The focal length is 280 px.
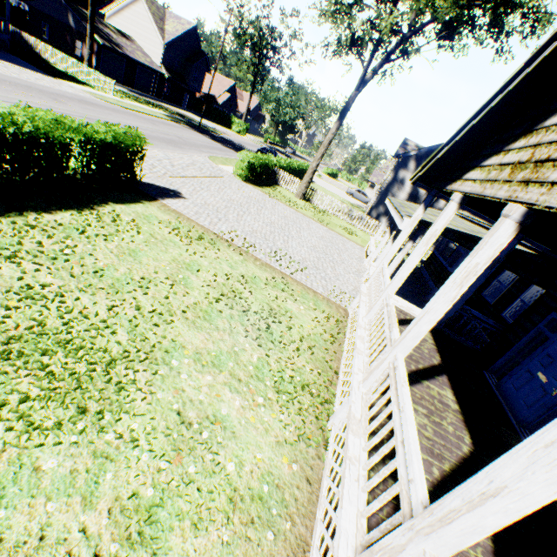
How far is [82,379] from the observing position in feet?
13.1

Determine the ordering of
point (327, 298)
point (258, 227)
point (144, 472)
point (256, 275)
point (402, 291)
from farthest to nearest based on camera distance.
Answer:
point (402, 291) > point (258, 227) > point (327, 298) > point (256, 275) > point (144, 472)

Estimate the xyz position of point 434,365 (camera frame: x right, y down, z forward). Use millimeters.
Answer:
(3810, 2133, 6793)

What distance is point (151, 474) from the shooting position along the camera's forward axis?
3428 millimetres

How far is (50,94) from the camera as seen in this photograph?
16656mm

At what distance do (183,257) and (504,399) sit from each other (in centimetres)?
900

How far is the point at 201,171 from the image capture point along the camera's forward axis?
1677 centimetres

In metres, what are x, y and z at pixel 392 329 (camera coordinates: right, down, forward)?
(2.02, 0.91, 4.96)

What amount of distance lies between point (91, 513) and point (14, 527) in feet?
2.04

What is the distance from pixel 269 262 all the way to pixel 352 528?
316 inches

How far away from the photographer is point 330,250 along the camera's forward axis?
14.9 meters

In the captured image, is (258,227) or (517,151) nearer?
(517,151)

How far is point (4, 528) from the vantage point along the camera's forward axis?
2604 millimetres

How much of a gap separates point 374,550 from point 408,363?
4522 mm

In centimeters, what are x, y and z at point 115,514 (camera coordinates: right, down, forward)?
(-176, 254, 300)

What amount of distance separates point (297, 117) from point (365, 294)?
74815 mm

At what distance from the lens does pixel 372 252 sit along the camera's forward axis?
14.8 metres

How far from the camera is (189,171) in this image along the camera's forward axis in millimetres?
15594

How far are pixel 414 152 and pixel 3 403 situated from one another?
30.4 meters

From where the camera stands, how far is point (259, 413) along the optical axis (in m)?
4.79

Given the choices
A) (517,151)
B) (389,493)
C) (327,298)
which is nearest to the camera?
(389,493)

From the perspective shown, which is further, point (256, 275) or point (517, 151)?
point (256, 275)

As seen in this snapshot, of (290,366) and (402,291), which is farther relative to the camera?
(402,291)
